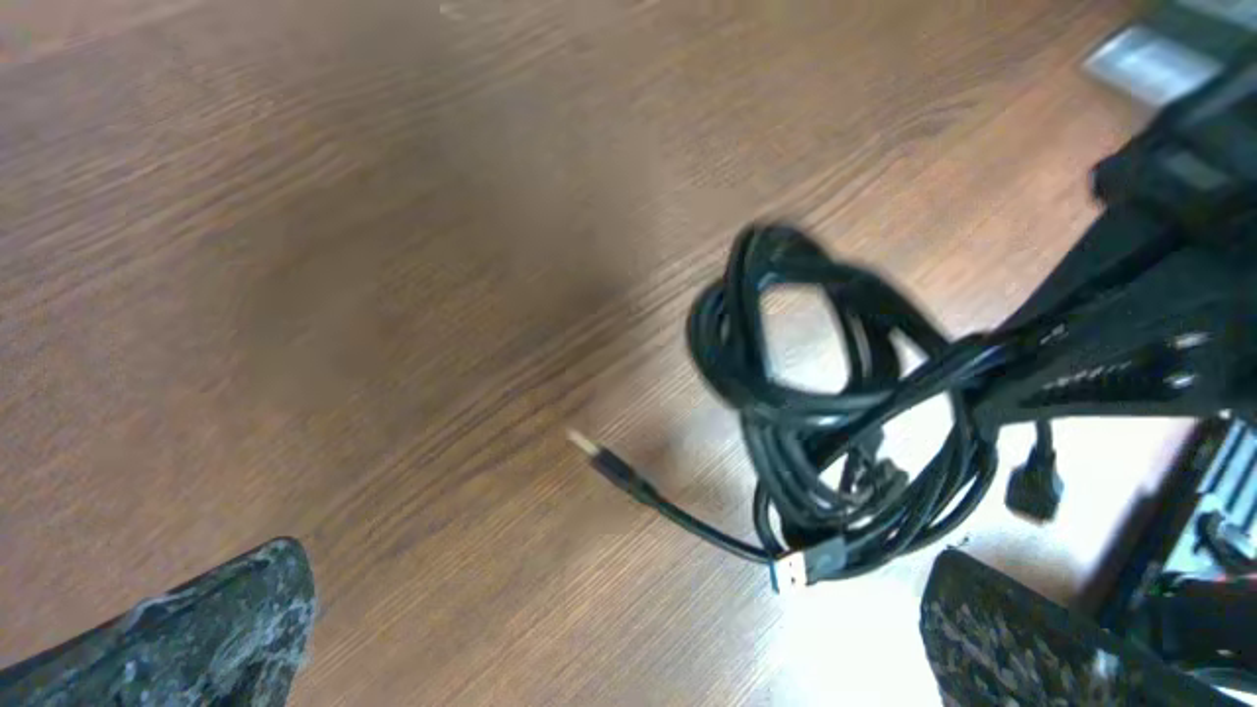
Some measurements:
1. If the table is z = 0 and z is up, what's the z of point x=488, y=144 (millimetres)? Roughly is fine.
0mm
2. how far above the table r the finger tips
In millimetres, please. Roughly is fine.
224mm
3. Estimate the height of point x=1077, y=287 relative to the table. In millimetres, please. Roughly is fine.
186mm
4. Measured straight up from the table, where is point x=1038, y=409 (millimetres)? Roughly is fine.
163mm
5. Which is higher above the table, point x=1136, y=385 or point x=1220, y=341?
point x=1220, y=341
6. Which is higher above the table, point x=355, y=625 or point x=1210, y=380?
point x=1210, y=380
